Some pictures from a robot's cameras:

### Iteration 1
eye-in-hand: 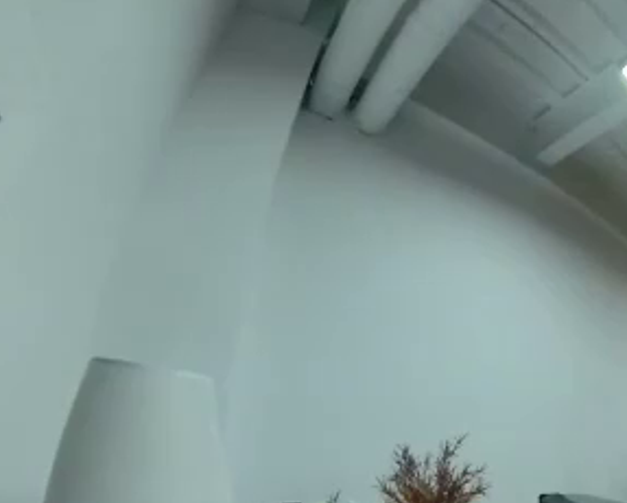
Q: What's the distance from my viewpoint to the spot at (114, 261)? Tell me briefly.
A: About 0.91 meters.
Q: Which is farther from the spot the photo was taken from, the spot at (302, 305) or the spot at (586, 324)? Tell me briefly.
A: The spot at (586, 324), I'd say.

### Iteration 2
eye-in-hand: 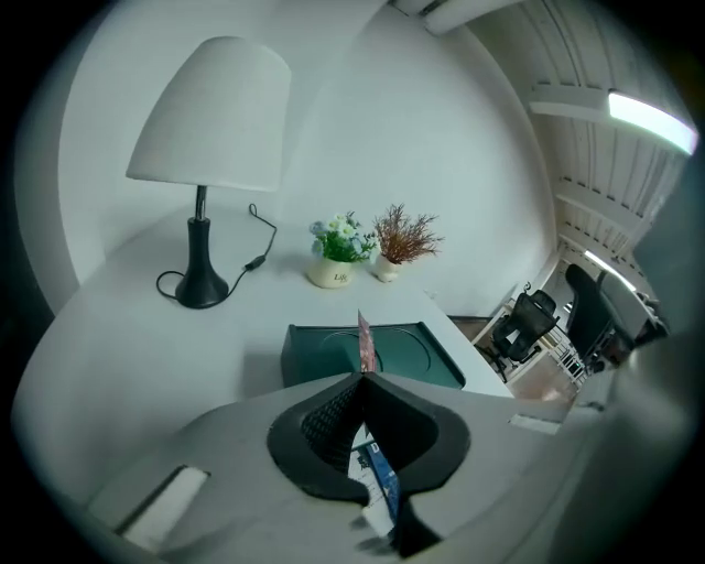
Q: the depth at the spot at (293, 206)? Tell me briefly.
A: Roughly 0.76 meters.
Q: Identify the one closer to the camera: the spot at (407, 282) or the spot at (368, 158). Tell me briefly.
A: The spot at (407, 282) is the nearer one.
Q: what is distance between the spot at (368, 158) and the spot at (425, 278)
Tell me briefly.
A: roughly 1.19 meters
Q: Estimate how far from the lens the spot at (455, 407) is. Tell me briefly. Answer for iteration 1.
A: It's 1.18 meters away.
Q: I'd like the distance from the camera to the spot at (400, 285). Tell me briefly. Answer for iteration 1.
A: The spot at (400, 285) sits about 1.35 meters away.

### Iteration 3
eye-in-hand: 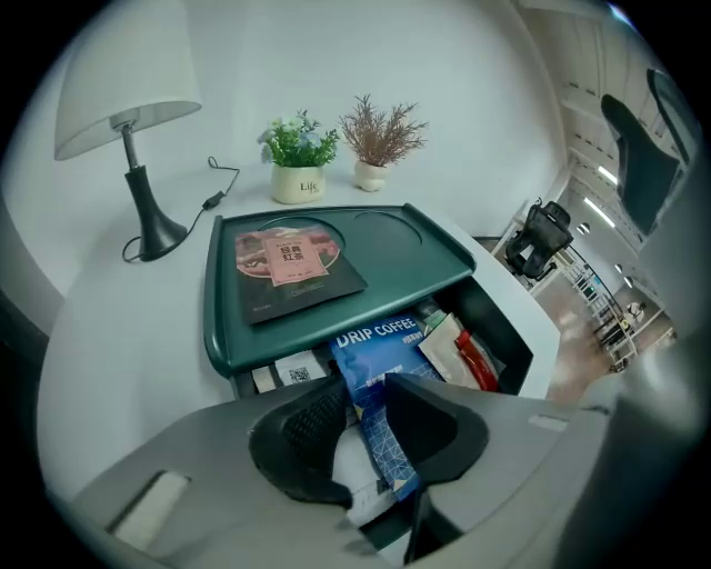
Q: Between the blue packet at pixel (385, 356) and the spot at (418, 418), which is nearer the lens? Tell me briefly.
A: The spot at (418, 418) is closer to the camera.
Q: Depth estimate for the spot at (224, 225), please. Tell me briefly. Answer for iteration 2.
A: I'd say 0.46 meters.
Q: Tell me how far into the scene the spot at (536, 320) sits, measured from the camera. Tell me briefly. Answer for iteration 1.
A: Its depth is about 1.45 meters.
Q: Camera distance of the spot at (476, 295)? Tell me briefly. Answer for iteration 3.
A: Around 0.17 meters.
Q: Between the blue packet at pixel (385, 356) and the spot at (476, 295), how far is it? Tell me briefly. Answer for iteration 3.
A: ~0.13 meters
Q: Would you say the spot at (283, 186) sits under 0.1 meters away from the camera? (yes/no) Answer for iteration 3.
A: no
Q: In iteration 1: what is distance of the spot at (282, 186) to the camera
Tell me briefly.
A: The camera is 1.38 meters from the spot at (282, 186).
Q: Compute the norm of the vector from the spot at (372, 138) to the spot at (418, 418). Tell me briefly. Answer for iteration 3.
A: I'd say 0.55 meters.
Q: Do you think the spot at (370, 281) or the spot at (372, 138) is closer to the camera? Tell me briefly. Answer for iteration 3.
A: The spot at (370, 281), by the look of it.
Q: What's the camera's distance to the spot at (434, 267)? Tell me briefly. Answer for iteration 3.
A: That's 0.15 meters.
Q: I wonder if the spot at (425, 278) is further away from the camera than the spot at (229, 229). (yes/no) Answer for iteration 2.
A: yes
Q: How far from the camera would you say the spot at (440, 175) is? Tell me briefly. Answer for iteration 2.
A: Looks like 1.00 meters.
